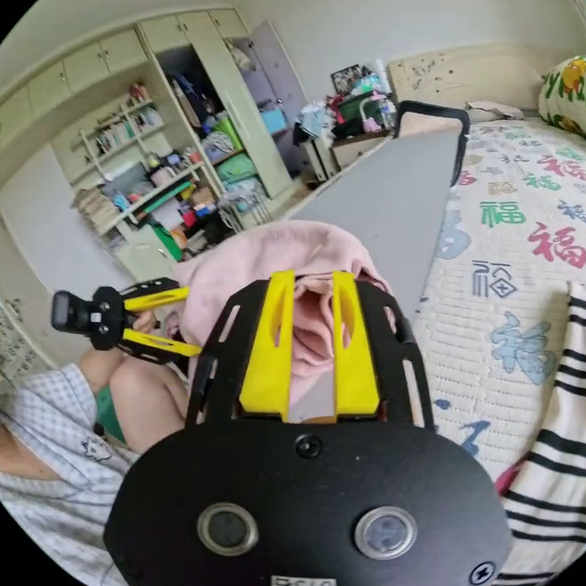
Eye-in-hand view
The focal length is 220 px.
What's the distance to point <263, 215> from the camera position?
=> 239.3 centimetres.
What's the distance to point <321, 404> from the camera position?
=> 18.9 centimetres.
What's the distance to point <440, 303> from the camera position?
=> 22.5 centimetres.
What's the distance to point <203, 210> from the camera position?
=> 202.3 centimetres.
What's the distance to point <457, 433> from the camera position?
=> 13.7 centimetres.
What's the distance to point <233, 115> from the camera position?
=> 177.1 centimetres.
